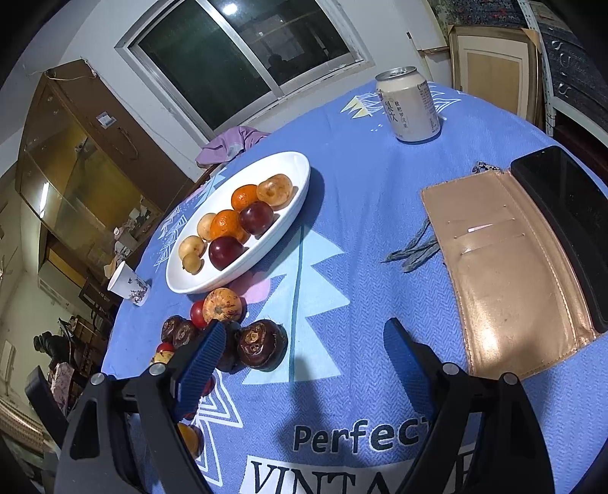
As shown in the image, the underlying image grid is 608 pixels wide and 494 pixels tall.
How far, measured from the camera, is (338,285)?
0.18 m

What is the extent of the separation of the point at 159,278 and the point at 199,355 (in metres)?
0.42

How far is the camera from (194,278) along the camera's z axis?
297 mm

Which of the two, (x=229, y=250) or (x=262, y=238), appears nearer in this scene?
(x=262, y=238)

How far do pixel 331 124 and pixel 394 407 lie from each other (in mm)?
452

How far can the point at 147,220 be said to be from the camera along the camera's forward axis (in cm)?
129.9

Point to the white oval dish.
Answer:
(190,283)

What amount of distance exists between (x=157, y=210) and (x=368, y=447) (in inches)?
55.59

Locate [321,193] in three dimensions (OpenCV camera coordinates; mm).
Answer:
(19, -79, 273)

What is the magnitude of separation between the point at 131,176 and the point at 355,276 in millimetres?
1337

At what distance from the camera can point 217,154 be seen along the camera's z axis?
1.06 m

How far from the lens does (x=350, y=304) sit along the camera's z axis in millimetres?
165

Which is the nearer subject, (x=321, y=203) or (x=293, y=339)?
(x=293, y=339)

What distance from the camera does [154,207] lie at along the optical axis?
1.11m

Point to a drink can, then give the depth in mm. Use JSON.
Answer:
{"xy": [409, 105], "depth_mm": 200}

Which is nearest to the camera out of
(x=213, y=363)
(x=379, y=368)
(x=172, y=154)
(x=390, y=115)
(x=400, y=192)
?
(x=213, y=363)

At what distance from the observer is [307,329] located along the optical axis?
17.3 cm

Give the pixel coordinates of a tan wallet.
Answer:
(509,274)

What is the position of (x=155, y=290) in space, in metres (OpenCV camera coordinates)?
(-0.299, 0.062, 0.395)

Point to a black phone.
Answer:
(570, 213)

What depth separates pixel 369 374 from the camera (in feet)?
0.41
